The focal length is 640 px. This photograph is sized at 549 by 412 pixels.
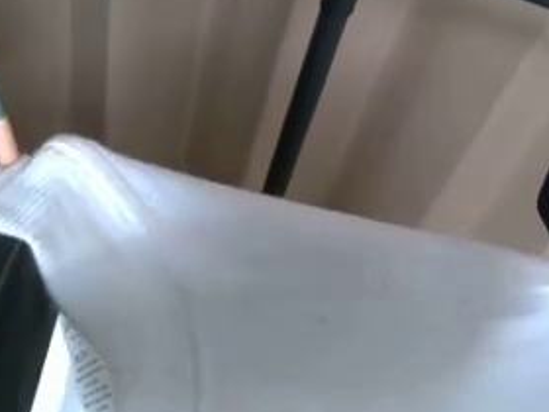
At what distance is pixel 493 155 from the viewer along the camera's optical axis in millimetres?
747

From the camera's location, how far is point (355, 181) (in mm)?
823

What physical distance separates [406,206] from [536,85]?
0.749 ft

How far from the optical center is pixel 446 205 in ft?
2.66

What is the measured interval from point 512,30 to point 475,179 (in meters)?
0.20

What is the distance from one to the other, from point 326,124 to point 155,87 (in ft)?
0.70

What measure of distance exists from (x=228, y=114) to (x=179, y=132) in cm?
7.8

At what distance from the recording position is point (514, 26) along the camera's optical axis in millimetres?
635

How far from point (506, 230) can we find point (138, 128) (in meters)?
0.50

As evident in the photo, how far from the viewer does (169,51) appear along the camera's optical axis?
2.413ft

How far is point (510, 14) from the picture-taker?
62.8 cm

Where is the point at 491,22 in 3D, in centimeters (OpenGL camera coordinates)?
(21.7, 18.3, -63.7)

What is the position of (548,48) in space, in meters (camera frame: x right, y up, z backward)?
(0.276, 0.159, -0.642)

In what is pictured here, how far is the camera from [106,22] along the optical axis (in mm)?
719

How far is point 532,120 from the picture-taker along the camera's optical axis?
0.70 m

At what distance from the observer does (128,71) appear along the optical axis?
2.508 feet

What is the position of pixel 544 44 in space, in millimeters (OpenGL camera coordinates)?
(271, 163, -640)
